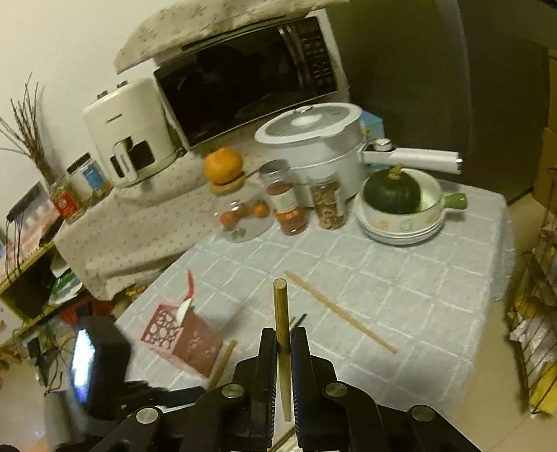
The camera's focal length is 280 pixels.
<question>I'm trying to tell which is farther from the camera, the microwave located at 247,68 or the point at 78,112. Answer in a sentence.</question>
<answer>The point at 78,112, it's more distant.</answer>
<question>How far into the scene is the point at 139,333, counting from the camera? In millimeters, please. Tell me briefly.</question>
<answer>Estimated at 484 mm.</answer>
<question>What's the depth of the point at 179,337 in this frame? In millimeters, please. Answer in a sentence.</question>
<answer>It's about 325 mm away.</answer>
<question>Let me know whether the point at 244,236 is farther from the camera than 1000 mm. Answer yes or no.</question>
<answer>No.</answer>
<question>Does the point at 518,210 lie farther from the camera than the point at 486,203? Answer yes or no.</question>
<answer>Yes.</answer>
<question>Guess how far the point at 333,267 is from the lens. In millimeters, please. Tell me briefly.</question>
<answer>Estimated at 468 mm.</answer>
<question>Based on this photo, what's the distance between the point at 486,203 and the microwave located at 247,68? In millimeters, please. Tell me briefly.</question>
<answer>Roughly 633 mm.</answer>
